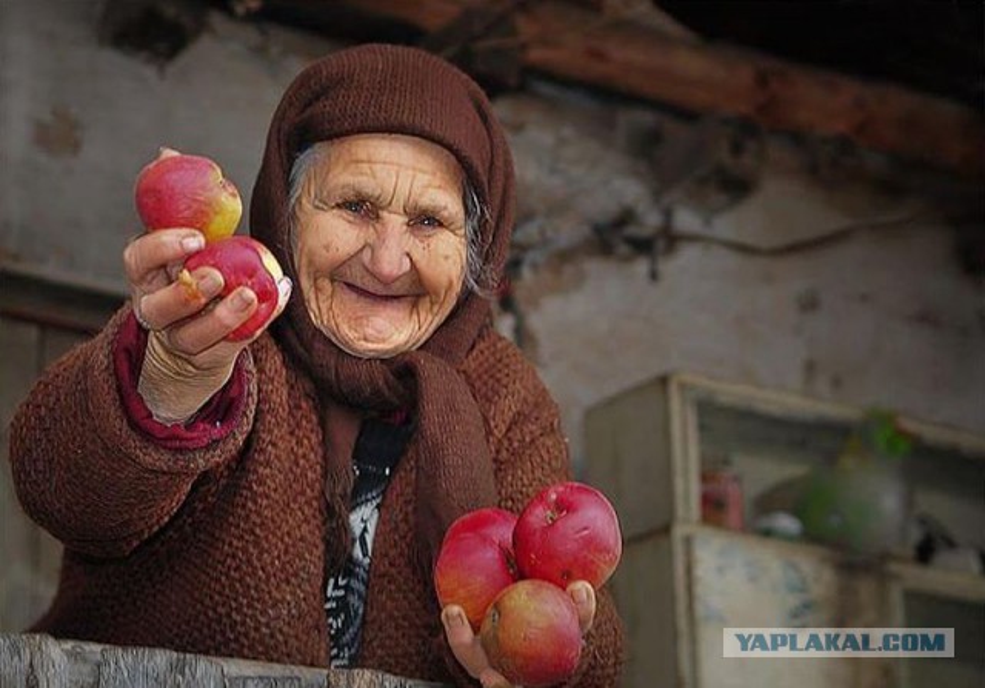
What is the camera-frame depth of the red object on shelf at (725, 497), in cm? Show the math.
Opposite edges: (722, 470), (722, 529)
True size across the view ≈ 11.2 cm
Apparent size = 529 - 470 = 59 px
Focal length ≈ 2160 px
Distance = focal length * true size / apparent size = 2160 * 11.2 / 59 = 410.0 cm
